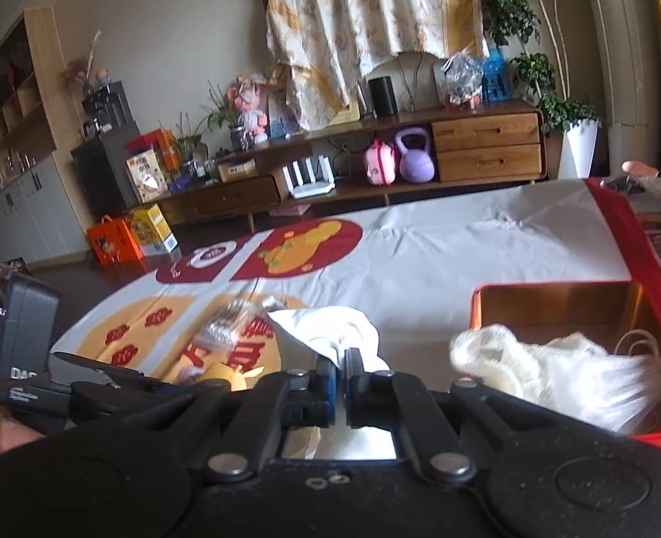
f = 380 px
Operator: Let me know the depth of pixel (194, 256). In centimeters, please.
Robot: 76.5
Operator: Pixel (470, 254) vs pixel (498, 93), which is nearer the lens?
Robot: pixel (470, 254)
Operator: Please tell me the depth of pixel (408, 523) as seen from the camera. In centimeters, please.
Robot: 4.7
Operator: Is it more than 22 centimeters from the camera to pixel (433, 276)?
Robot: Yes
